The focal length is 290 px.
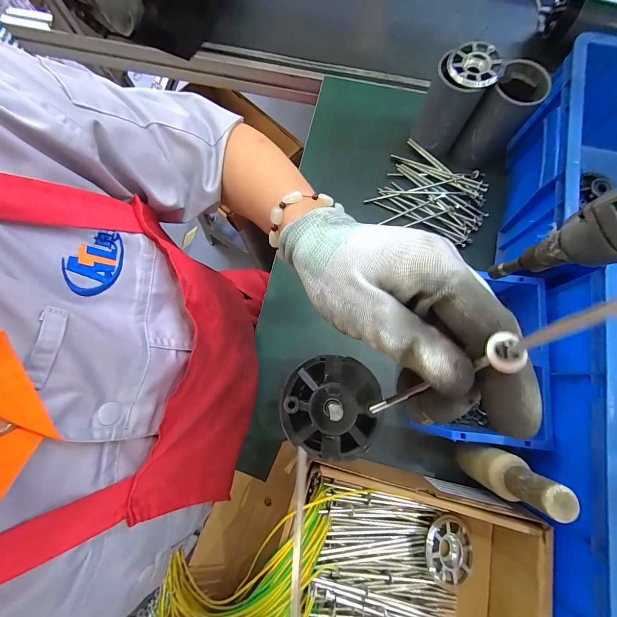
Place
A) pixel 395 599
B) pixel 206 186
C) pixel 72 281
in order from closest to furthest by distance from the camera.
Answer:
pixel 72 281, pixel 206 186, pixel 395 599

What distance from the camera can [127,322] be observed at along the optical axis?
0.662 ft

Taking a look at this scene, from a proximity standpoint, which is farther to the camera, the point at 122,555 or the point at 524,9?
the point at 524,9

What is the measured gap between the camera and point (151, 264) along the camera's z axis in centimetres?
21.6

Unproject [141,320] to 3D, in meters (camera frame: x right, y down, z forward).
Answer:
(-0.121, 0.009, 0.212)

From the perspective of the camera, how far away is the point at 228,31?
56.7 cm

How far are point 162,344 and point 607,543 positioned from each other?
0.428 meters

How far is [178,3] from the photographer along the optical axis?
0.534 meters

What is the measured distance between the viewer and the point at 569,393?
331 mm

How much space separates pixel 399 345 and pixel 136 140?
23.0 centimetres

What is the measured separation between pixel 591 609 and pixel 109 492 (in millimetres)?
423

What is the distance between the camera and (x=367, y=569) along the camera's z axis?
35.1cm

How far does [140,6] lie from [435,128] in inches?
22.45

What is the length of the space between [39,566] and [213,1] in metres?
0.839

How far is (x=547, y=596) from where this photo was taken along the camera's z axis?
29.4cm

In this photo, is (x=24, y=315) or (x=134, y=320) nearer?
(x=24, y=315)

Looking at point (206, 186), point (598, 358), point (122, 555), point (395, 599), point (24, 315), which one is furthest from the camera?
point (395, 599)

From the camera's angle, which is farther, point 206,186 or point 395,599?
point 395,599

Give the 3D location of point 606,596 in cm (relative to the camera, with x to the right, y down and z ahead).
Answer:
(26.4, 25.5, 25.8)

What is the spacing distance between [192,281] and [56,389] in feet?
0.351

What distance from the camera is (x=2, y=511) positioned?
0.483 ft

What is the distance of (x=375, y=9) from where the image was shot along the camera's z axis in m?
0.731

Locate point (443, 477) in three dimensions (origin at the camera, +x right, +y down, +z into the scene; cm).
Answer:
(18.4, 22.9, 39.7)
